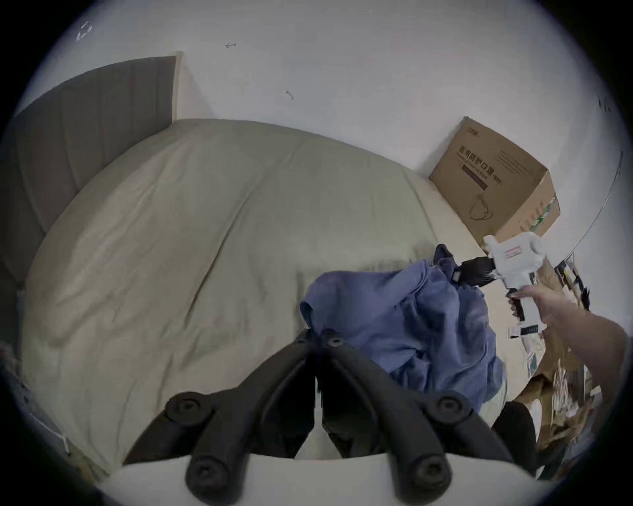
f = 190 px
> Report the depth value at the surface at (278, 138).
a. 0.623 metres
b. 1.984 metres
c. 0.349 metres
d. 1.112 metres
a
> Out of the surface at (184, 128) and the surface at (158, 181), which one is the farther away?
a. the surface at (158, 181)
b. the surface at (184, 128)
b
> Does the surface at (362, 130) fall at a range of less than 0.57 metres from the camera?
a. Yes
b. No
b
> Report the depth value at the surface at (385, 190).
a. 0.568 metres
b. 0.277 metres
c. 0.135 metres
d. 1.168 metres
a
